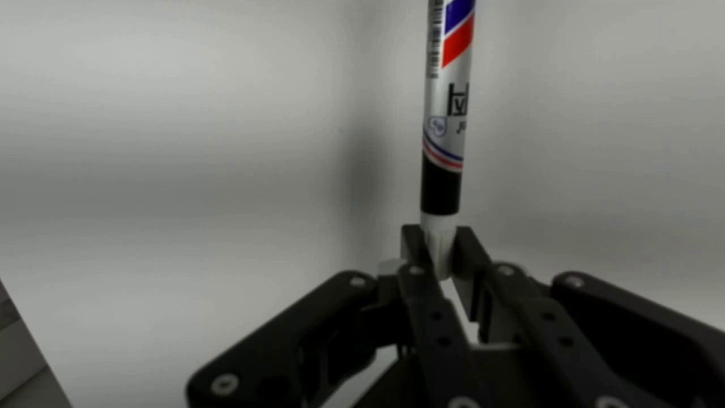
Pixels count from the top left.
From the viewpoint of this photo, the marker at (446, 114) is 138 mm away.
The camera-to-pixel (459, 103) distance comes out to 137 mm.
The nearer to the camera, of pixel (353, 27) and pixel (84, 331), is pixel (353, 27).
